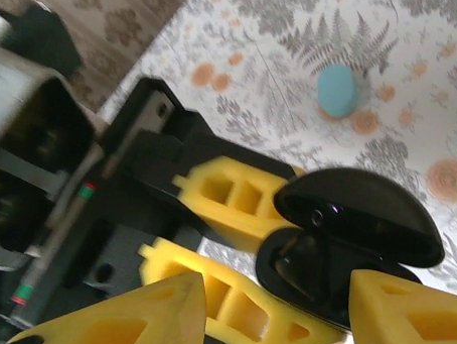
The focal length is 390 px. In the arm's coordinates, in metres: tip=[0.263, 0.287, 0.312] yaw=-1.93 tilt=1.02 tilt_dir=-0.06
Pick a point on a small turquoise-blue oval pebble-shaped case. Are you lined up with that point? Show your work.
Small turquoise-blue oval pebble-shaped case: pixel (337, 92)
Going straight down, the gripper lands at: (301, 296)
Gap right in the image ≈ -0.044 m, ignoring height (the point only appears right of the landing spot because of the viewpoint)
Gap up in the image ≈ 0.238 m
Image right, in the arm's axes = (cos(yaw), sin(yaw)) = (cos(-1.93), sin(-1.93)) = (-0.352, -0.936)
Image up, in the arm's axes = (-sin(yaw), cos(yaw)) = (0.936, -0.352)
Move = gap right · image right + gap up · image up = -0.044 · (-0.352, -0.936) + 0.238 · (0.936, -0.352) = (0.238, -0.043) m
Target = tip + move = (0.263, 0.287) + (0.238, -0.043) = (0.501, 0.244) m
Length of the move = √(0.238² + (-0.043)²) = 0.242 m
Lined up (within 0.02 m)? 0.242 ≥ 0.02, so no
